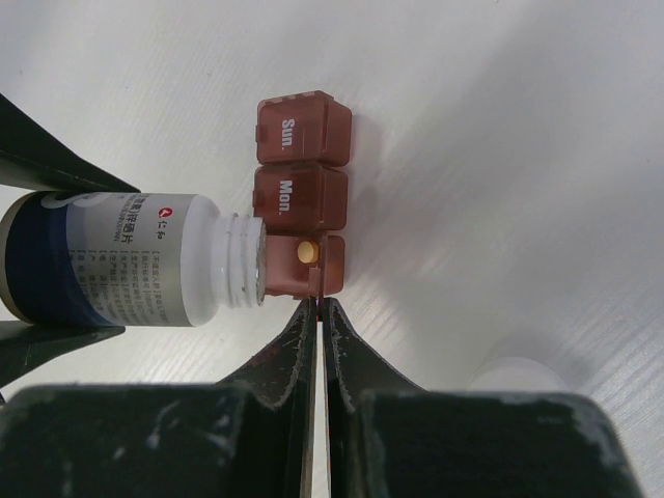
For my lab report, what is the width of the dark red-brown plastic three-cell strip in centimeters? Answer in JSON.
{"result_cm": 4.2}

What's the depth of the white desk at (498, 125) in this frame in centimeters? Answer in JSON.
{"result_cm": 15.7}

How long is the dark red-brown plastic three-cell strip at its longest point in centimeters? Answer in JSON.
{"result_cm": 8.6}

